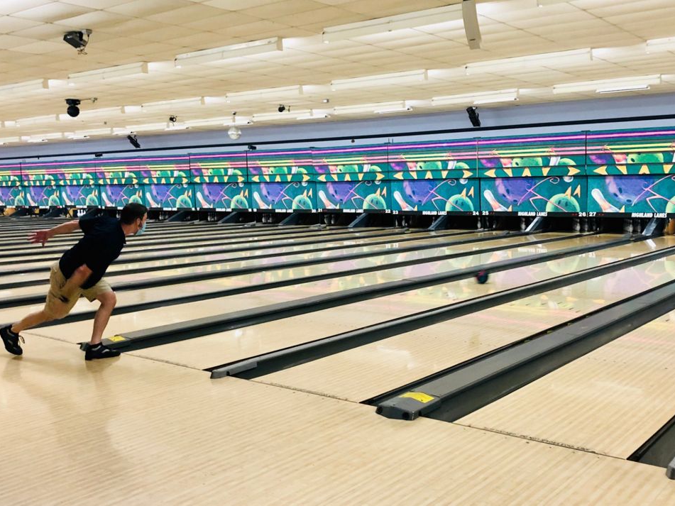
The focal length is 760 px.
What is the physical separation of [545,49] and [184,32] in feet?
14.1

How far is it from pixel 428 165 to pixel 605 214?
3.82 meters

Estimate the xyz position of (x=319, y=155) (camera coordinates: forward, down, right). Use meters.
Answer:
(17.44, -2.26, -0.41)

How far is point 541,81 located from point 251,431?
9.82 meters

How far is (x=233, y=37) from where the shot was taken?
8.43 m

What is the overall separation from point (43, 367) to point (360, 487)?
7.98 feet

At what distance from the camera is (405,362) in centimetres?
421

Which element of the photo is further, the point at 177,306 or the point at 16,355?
the point at 177,306

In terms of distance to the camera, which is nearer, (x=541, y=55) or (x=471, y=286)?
(x=471, y=286)

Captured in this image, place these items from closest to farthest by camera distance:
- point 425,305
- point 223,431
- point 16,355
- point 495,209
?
point 223,431, point 16,355, point 425,305, point 495,209

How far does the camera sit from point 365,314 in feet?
19.0

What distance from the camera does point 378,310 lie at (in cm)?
594

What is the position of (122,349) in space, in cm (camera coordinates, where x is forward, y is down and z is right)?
(469, 59, -132)

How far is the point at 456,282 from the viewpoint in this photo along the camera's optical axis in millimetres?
7522

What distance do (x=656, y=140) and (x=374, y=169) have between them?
6.00 metres

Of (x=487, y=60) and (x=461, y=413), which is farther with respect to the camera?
(x=487, y=60)

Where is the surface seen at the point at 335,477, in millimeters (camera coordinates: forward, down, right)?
(2585, 767, -7)

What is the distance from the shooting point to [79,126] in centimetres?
1843

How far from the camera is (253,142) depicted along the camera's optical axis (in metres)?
19.2

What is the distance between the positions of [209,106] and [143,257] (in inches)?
194

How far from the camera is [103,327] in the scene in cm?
435

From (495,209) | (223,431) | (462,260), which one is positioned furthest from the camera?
(495,209)

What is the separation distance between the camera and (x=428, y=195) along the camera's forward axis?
15.9 meters
